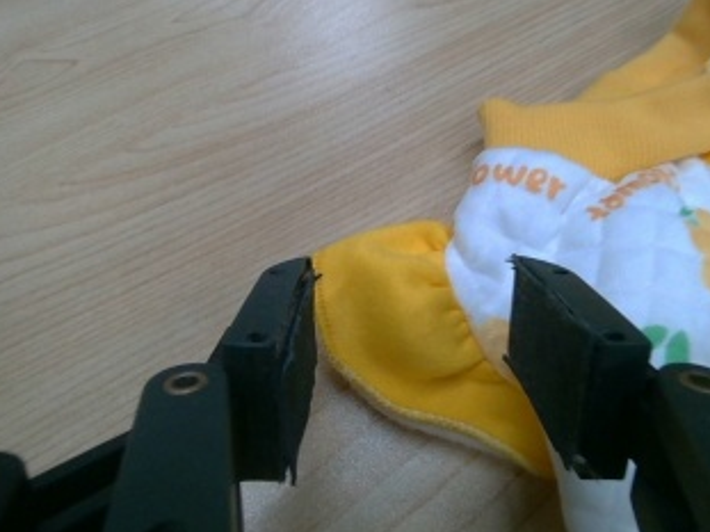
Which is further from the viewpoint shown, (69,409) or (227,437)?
(69,409)

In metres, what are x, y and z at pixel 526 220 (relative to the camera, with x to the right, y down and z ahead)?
(0.043, -0.012, 0.124)

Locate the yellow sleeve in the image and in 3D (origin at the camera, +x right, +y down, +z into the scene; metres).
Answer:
(393, 327), at (0.009, 0.014, 0.110)

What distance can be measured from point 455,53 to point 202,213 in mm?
104

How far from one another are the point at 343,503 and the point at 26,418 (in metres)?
0.078

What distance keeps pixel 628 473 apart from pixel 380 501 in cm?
5.2

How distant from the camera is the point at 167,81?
170 millimetres

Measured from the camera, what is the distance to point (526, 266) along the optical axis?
0.296ft

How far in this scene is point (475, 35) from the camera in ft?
0.585

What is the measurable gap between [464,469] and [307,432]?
3.7 centimetres

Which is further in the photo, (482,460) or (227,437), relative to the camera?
(482,460)

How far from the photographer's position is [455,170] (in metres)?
0.150

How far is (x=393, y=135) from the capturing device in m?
0.157

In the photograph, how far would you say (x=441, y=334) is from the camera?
10.8 cm

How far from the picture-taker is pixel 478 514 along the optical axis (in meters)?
0.105

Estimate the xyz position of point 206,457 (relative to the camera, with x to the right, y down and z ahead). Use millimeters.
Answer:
(-16, 21, 55)

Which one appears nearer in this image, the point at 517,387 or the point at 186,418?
the point at 186,418

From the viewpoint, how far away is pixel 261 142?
156 millimetres
